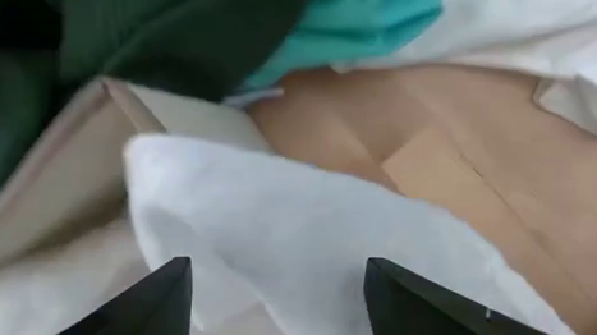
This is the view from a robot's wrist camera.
The turquoise garment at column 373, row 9 lies ahead of the gripper tips, along the gripper axis, by 0.150 m.
Lining my fingers up with the turquoise garment takes a sideways move of 0.061 m right.
Before approaching the white cloth at column 558, row 26, the arm must first move 0.190 m right and 0.070 m up.
Depth-wise, along the approach, the white cloth at column 558, row 26 lies in front of the fingers by 0.190 m.
